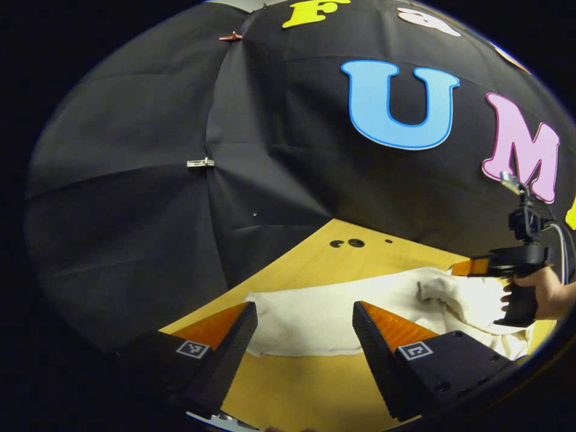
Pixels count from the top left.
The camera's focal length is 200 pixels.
Is the spot at <370, 198> or is the spot at <236, 215> the farther one from the camera?
spot at <236, 215>
I need to know which of the small clip at <200, 162> and the outstretched sleeve at <308, 321> is farther from the camera.
small clip
How far away does the spot at <164, 316> sit from the point where this was shot, in millimeters? Number only.
501
Please report the distance between the lens and the spot at <242, 242>. Report lengths in millimeters. Number only.
693
is the spot at <153, 236> more distant from the lens than the spot at <221, 166>
Return a boolean.
false
